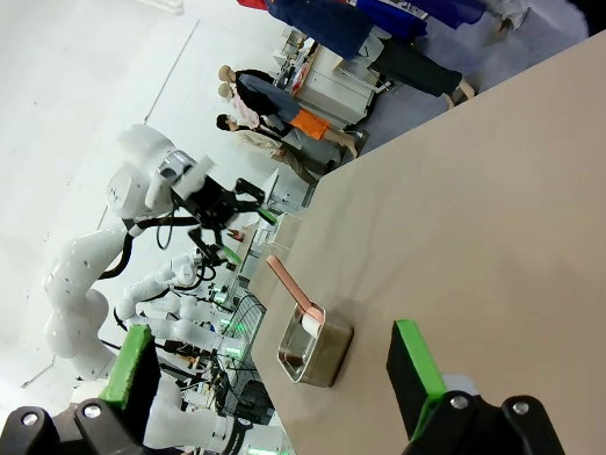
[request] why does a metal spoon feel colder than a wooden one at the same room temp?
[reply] Metal conducts heat away from your hand faster than wood does.
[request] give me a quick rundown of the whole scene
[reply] The view is tilted and looks over a mostly bare beige table with a metal container holding a utensil with a pinkish-brown handle. White robot arms are on the left, and several people stand in the background of a white-walled room. Two black gripper fingers with green pads show at the bottom.
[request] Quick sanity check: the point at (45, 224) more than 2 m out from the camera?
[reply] yes
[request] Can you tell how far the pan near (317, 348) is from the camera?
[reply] 0.60 m
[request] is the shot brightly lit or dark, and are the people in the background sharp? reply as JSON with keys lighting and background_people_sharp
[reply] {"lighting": "bright", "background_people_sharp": false}
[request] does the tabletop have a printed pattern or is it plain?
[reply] It's plain, a solid beige-brown with no printed pattern.
